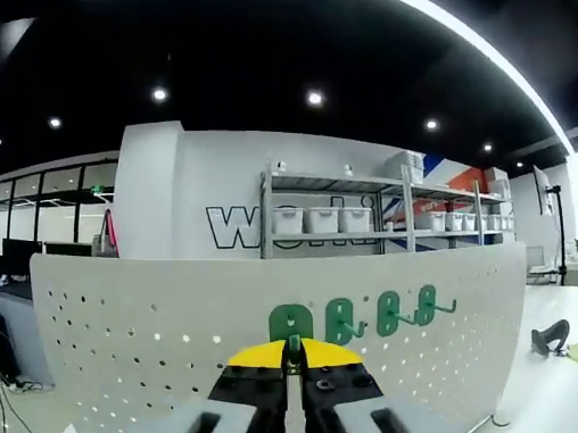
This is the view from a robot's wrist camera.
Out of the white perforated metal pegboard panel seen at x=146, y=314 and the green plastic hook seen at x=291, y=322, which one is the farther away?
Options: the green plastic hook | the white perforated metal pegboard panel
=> the white perforated metal pegboard panel
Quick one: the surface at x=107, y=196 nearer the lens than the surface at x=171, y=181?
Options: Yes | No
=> No
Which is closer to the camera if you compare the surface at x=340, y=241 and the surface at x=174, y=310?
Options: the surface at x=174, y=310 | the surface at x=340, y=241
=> the surface at x=174, y=310
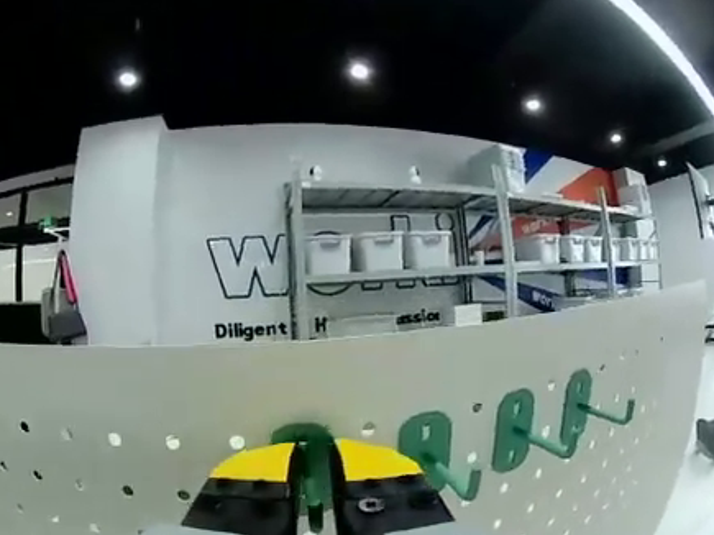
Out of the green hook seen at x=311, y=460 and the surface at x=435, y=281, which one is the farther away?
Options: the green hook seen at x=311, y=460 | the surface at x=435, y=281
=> the surface at x=435, y=281
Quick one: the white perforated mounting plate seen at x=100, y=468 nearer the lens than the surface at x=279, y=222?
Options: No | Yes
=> Yes
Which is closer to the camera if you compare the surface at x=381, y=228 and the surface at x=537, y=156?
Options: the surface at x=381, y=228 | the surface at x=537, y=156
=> the surface at x=381, y=228
